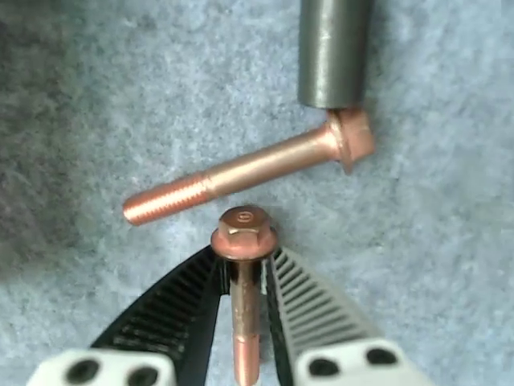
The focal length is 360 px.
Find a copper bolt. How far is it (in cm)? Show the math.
Pixel: (343, 140)
Endpoints: (154, 187), (371, 133)
Size in pixels = sqrt((371 - 154)^2 + (187 - 133)^2) = 224 px
True size ≈ 6.5 cm
Distance from the camera = focal length * true size / size in pixels = 360 * 6.5 / 224 = 10.4 cm
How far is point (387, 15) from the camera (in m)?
0.094
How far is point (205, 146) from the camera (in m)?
0.108
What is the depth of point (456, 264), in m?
0.127
